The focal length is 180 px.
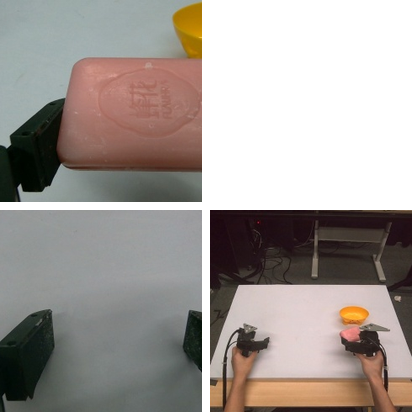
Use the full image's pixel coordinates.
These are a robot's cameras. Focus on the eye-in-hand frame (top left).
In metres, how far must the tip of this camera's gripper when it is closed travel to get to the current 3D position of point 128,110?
0.037

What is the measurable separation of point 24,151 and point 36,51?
261 millimetres

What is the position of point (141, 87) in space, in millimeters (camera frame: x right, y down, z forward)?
(18, -6, 79)

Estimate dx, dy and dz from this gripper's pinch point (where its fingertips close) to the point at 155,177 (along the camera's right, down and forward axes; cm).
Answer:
(1.8, 5.6, 3.9)

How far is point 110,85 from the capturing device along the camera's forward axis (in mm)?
83

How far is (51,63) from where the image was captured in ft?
0.902

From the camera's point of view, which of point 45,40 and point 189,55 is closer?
point 189,55

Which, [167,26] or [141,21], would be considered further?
[141,21]

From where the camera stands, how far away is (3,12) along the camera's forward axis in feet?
1.362

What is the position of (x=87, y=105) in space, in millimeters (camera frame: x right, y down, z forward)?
(-6, 2, 81)

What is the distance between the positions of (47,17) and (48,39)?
0.072 meters

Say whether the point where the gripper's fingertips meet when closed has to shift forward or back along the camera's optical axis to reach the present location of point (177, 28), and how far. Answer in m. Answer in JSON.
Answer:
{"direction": "forward", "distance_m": 0.049}

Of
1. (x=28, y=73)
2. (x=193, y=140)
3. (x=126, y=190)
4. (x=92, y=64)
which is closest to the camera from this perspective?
(x=193, y=140)

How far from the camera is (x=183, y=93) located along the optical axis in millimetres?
75

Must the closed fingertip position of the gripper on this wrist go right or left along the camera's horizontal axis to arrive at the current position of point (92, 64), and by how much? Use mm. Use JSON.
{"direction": "left", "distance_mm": 31}

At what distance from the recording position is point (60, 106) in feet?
0.298

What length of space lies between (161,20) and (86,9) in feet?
0.478

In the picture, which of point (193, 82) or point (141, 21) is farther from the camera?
point (141, 21)

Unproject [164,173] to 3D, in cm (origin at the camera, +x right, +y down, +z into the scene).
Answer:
(5.4, 6.2, 14.8)

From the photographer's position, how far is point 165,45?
234mm

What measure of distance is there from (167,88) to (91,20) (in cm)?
27.5

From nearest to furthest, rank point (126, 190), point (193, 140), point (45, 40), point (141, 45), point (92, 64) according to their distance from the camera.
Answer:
point (193, 140) → point (92, 64) → point (126, 190) → point (141, 45) → point (45, 40)

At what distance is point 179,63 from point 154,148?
42 mm

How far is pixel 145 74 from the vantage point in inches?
3.23

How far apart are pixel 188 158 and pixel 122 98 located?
3.6 cm

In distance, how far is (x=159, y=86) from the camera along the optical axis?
0.256 ft

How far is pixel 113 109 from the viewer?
0.077m
